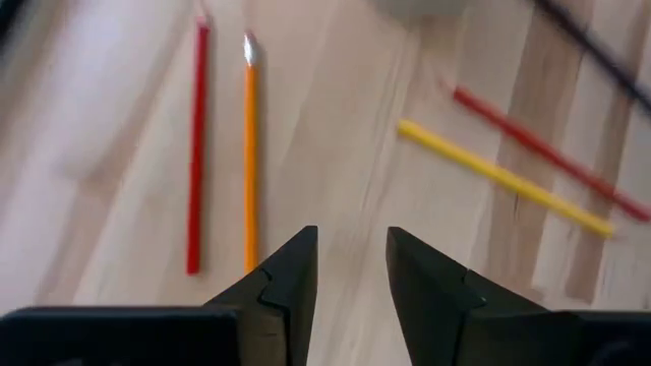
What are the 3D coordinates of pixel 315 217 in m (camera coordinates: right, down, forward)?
(-0.008, 0.020, 0.209)

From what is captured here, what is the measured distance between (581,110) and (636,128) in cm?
4.3

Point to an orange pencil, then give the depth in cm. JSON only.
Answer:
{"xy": [250, 153], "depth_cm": 20.7}

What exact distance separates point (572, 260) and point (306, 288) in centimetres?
22.4

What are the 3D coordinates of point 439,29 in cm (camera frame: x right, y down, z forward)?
(8.0, -11.1, 23.3)

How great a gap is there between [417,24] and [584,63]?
0.420ft

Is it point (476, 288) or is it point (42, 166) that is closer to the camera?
point (476, 288)

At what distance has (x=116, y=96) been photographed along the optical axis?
206 millimetres

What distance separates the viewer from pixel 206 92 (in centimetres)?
21.2

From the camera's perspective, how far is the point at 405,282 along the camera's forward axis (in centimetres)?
8.8

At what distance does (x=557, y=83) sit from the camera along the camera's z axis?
236 mm

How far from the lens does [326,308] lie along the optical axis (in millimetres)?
203

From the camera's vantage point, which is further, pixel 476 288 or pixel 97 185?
pixel 97 185

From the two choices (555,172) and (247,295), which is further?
(555,172)

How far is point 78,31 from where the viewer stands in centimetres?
20.9

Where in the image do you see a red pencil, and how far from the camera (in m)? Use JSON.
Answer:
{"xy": [195, 153], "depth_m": 0.205}

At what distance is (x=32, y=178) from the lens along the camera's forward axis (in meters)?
0.195

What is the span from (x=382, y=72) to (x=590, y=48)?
0.160 metres

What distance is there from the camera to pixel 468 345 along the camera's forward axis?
0.193 feet
